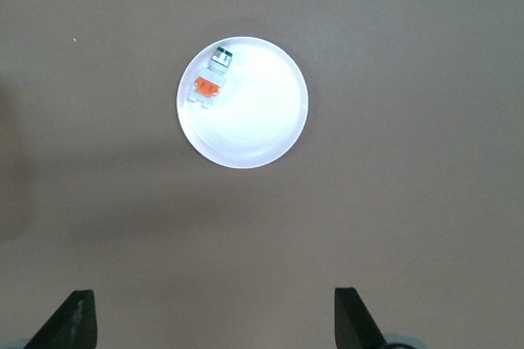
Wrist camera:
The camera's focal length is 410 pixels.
Along the gripper's own axes, the pink plate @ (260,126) is offset from the fingertips by 42 mm to the right, 42 mm up and 433 mm forward.
